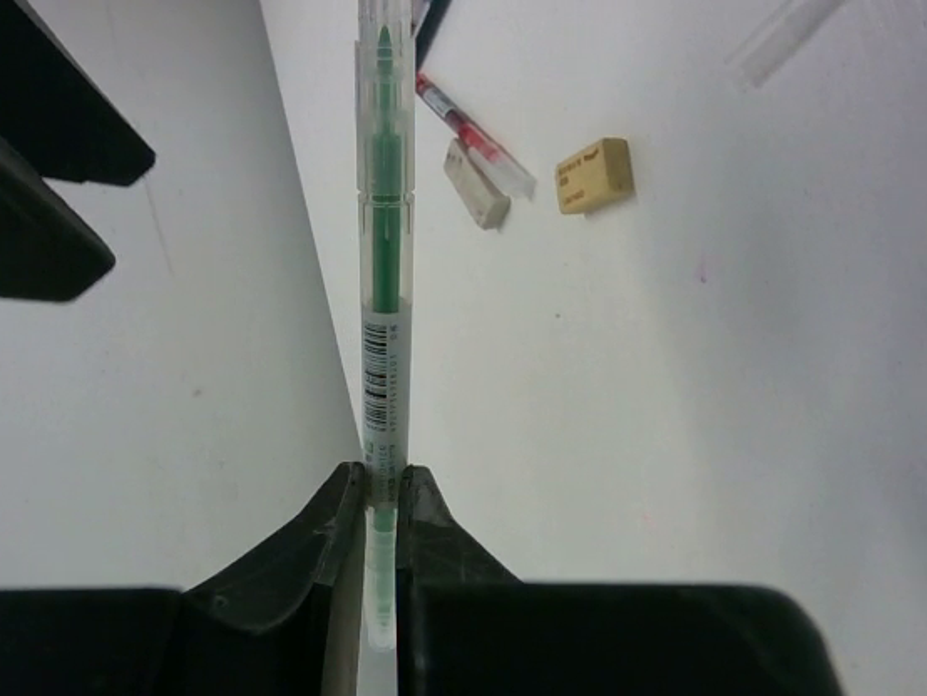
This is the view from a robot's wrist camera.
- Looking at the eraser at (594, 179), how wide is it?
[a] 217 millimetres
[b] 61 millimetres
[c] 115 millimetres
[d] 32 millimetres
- [d]
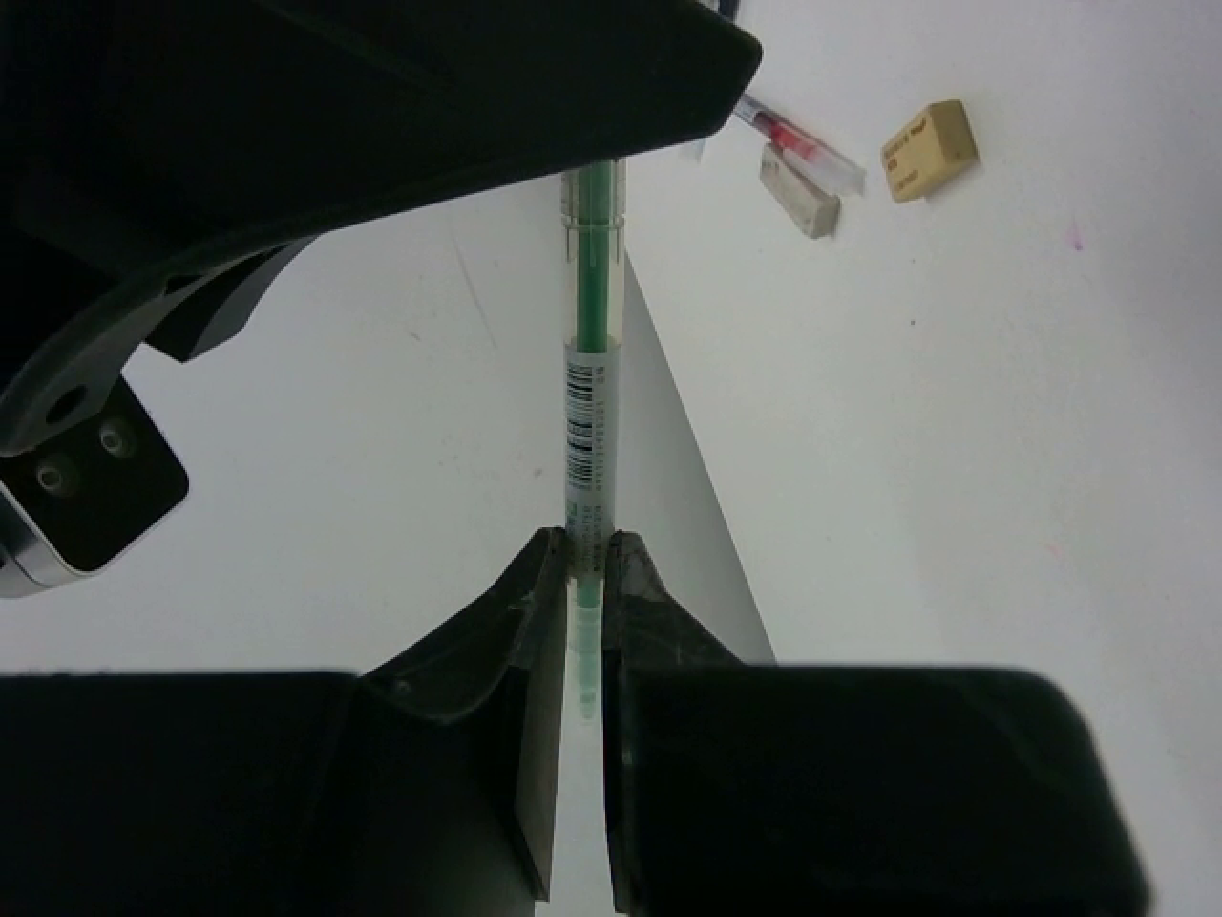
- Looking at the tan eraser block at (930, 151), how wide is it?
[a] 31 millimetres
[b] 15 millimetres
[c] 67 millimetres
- [a]
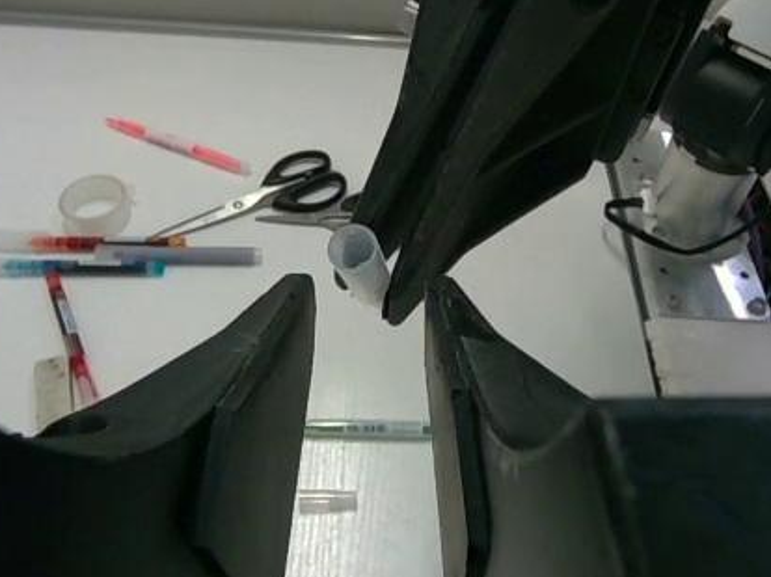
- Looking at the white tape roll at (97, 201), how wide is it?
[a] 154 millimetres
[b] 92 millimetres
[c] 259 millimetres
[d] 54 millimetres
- [d]
